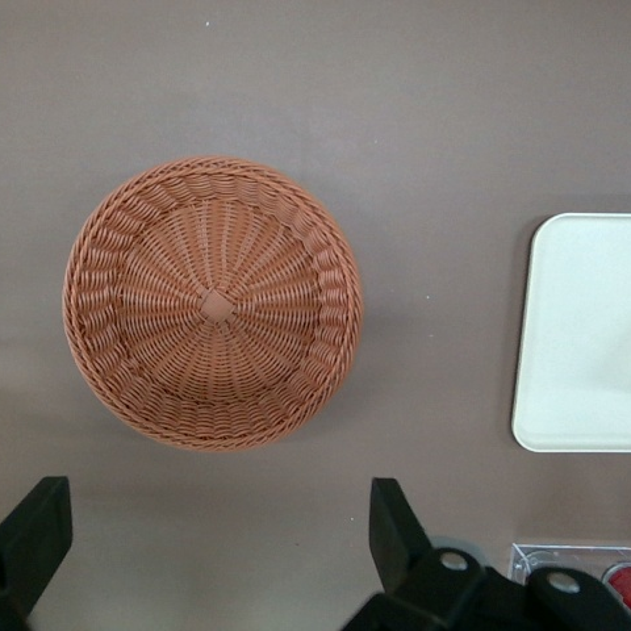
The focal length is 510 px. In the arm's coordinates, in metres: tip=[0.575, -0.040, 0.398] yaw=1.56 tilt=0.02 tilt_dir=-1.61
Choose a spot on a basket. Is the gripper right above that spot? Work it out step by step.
Basket: pixel (213, 303)
Where the gripper would land: (256, 311)
Gap right in the picture ≈ -0.045 m
Gap up in the picture ≈ 0.010 m
Picture right, in the arm's axes = (cos(yaw), sin(yaw)) = (cos(1.56), sin(1.56)) = (0.011, 1.000)
Picture up, in the arm's axes = (-sin(yaw), cos(yaw)) = (-1.000, 0.011)
Move = gap right × picture right + gap up × picture up = -0.045 × (0.011, 1.000) + 0.010 × (-1.000, 0.011) = (-0.010, -0.045) m
New position = tip + move = (0.575, -0.040) + (-0.010, -0.045) = (0.565, -0.085) m
Distance to move = √((-0.010)² + (-0.045)²) = 0.046 m
Lined up (within 0.02 m)? 0.046 ≥ 0.02, so no
